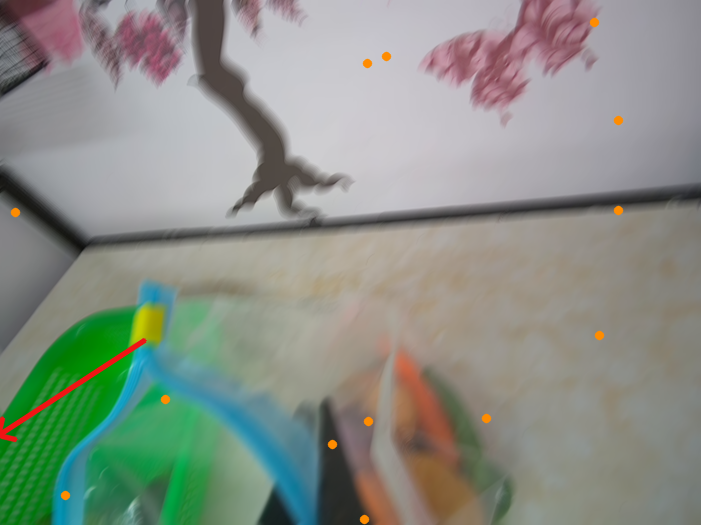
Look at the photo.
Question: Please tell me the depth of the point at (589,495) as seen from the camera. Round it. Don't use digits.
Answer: Twenty-eight centimetres

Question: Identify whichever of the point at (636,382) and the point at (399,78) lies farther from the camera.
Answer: The point at (399,78)

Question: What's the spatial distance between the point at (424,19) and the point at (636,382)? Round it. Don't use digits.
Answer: Forty-one centimetres

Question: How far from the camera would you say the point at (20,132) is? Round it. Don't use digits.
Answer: Forty-six centimetres

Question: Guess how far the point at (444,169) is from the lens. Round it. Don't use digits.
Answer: Forty-seven centimetres

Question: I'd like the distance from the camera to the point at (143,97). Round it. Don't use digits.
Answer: Forty-one centimetres

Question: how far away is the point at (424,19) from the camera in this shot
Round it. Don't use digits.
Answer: Thirty-four centimetres

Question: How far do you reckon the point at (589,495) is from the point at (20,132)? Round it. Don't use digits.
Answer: Ninety-one centimetres

